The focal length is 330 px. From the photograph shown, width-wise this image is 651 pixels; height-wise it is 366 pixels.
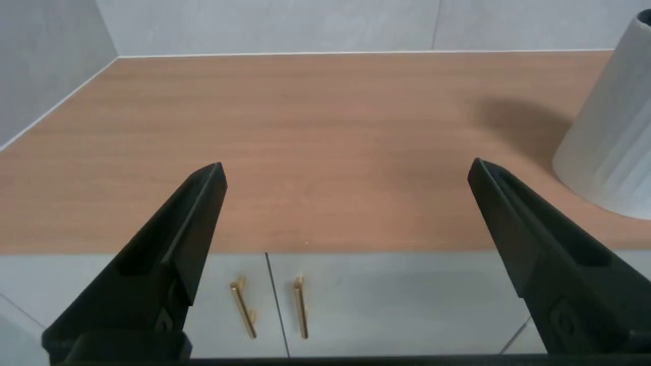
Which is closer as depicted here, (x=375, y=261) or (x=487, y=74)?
(x=375, y=261)

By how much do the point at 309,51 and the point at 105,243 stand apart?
24.53 inches

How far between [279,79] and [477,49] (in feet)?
1.641

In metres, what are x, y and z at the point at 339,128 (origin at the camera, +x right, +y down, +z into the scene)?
(0.023, -0.098, 0.568)

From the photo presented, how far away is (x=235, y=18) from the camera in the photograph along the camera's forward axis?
76.0 cm

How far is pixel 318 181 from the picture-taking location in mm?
469

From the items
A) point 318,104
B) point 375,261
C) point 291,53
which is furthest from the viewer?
point 291,53

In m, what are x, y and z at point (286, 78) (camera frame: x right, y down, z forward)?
(-0.085, -0.230, 0.715)

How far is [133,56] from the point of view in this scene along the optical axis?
0.816 m

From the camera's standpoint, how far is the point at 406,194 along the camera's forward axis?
449mm

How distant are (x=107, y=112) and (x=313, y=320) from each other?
539mm

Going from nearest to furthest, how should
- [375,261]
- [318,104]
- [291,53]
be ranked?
1. [375,261]
2. [318,104]
3. [291,53]

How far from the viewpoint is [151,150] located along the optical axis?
1.731 feet

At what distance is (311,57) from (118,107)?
431 millimetres

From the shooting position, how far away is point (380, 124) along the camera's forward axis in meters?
0.578

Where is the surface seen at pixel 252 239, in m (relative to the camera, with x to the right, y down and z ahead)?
(-0.087, 0.064, 0.396)

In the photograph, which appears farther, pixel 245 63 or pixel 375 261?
pixel 245 63

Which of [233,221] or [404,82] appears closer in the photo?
[233,221]

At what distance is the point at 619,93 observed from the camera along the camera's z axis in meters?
0.359

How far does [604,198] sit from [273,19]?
0.712m

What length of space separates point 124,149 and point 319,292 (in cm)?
38.4

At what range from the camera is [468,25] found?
2.554ft

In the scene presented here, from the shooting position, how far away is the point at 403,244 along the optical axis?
0.390 meters
